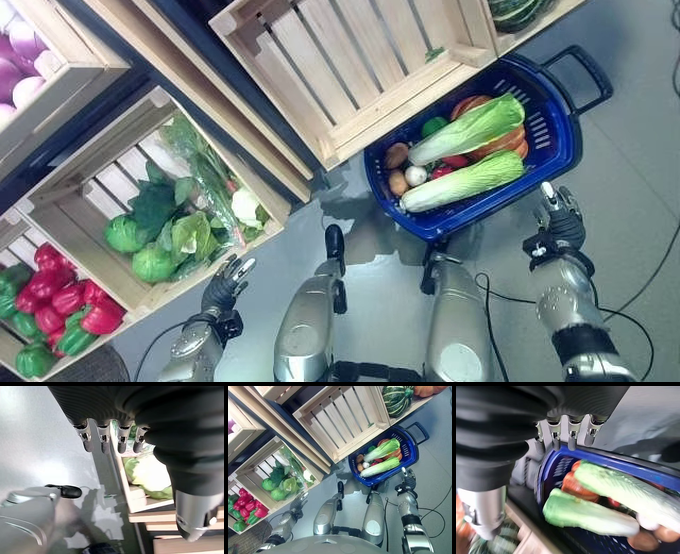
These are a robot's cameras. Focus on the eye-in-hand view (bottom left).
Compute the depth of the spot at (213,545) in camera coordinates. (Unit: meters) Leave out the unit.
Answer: 0.265
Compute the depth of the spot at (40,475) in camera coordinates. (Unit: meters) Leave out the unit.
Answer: 0.618
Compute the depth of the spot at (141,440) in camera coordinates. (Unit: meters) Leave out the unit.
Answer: 0.154
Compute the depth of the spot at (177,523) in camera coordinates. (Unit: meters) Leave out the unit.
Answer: 0.081
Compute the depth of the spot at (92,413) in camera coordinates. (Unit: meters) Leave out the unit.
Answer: 0.083
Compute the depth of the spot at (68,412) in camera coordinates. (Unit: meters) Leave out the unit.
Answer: 0.085
